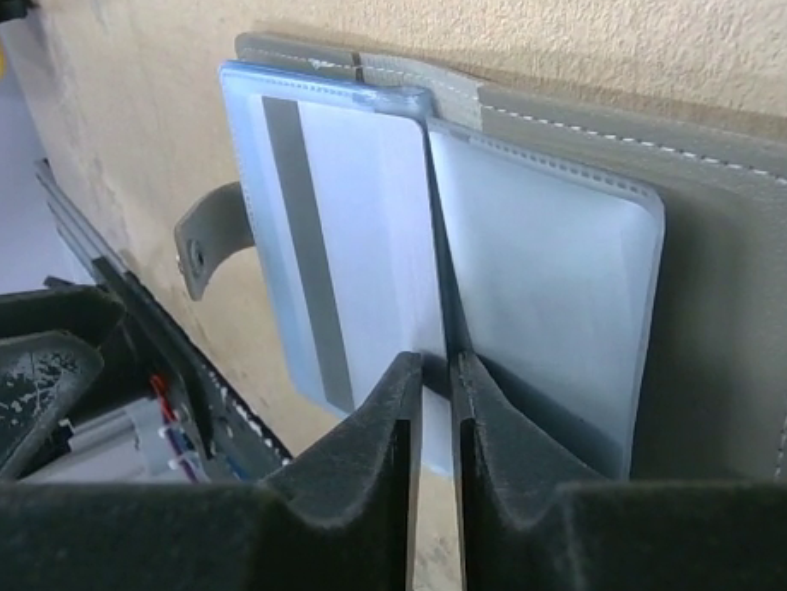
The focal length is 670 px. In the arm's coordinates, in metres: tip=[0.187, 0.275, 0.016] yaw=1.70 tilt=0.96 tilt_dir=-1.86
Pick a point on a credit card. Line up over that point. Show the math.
Credit card: pixel (355, 216)
Where the gripper would land: (463, 352)
Gap right in the image ~ -0.021 m
Gap up in the image ~ 0.030 m
Image right, in the arm's axes = (cos(yaw), sin(yaw)) = (cos(1.70), sin(1.70)) = (-0.129, 0.992)
Image up, in the arm's axes = (-sin(yaw), cos(yaw)) = (-0.992, -0.129)
Move = gap right * image right + gap up * image up = -0.021 * (-0.129, 0.992) + 0.030 * (-0.992, -0.129) = (-0.027, -0.025) m
Target = tip + move = (0.187, 0.275) + (-0.027, -0.025) = (0.160, 0.250) m
Distance to move = sqrt((-0.027)**2 + (-0.025)**2) = 0.037 m
Lined up before moving (within 0.02 m)? 0.037 >= 0.02, so no
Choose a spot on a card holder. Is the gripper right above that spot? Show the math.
Card holder: pixel (739, 250)
Where the gripper would land: (463, 352)
Gap right in the image ~ 0.058 m
Gap up in the image ~ 0.052 m
Image right, in the arm's axes = (cos(yaw), sin(yaw)) = (cos(1.70), sin(1.70)) = (-0.129, 0.992)
Image up, in the arm's axes = (-sin(yaw), cos(yaw)) = (-0.992, -0.129)
Move = gap right * image right + gap up * image up = 0.058 * (-0.129, 0.992) + 0.052 * (-0.992, -0.129) = (-0.059, 0.051) m
Target = tip + move = (0.187, 0.275) + (-0.059, 0.051) = (0.128, 0.326) m
Distance to move = sqrt((-0.059)**2 + 0.051**2) = 0.078 m
Lined up (within 0.02 m)? 0.078 >= 0.02, so no
